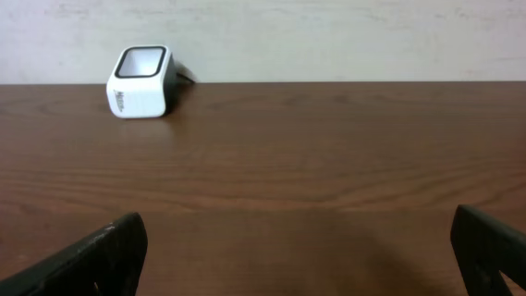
Ignoring sideways offset, the small white scanner is ahead of the fingertips along the gripper's pointing direction by 37.8 centimeters.
The side of the gripper that the small white scanner is on is the left.
